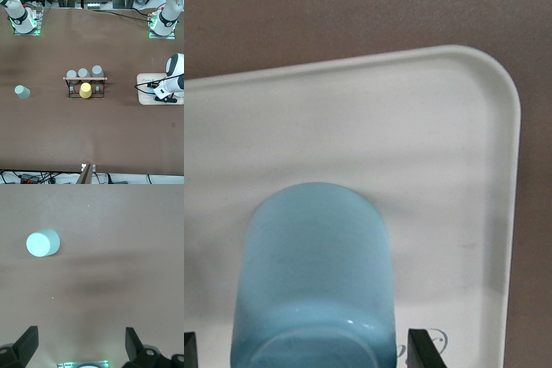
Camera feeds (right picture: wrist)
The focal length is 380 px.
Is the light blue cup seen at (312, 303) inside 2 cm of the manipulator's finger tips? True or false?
False.
